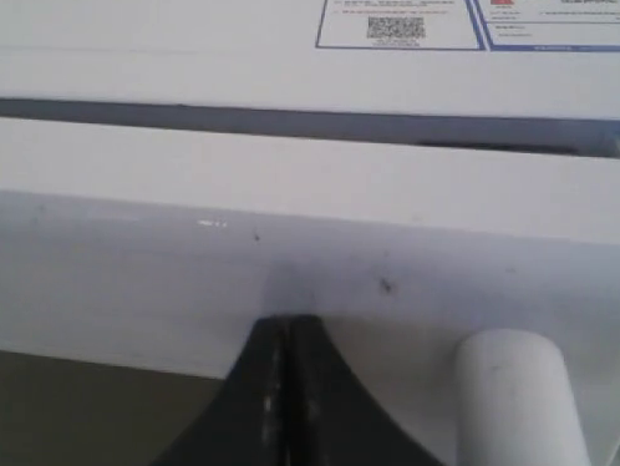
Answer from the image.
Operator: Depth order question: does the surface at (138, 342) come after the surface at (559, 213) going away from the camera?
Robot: yes
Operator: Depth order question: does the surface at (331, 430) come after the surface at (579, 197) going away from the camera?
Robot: no
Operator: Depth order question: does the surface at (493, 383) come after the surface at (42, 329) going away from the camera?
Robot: no
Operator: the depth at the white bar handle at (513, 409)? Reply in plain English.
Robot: I'd estimate 3.9 inches.
